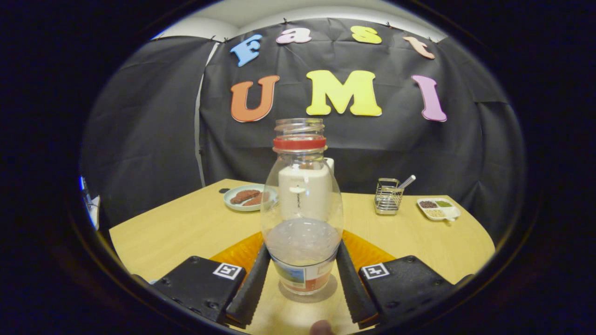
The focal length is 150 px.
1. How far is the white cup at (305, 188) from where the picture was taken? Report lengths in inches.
3.5 in
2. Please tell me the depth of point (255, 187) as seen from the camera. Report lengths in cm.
61.2 cm
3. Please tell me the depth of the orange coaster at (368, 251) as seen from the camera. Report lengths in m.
0.094 m
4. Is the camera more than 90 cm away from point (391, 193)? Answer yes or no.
no
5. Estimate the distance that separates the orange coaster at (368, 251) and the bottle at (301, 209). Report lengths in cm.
6.6 cm
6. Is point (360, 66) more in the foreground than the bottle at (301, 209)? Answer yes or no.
no
